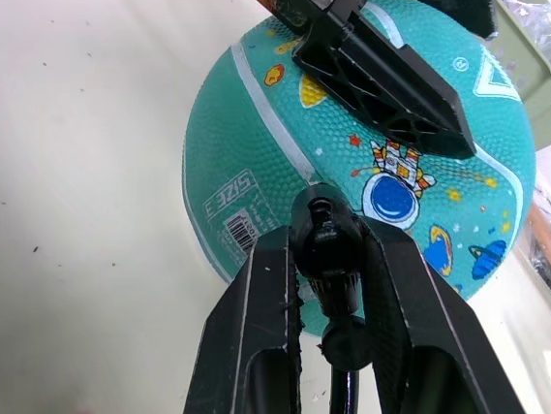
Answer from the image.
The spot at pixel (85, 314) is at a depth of 19.2 cm.
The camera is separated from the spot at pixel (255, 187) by 13.8 cm.
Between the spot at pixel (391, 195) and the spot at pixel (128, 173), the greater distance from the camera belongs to the spot at pixel (128, 173).
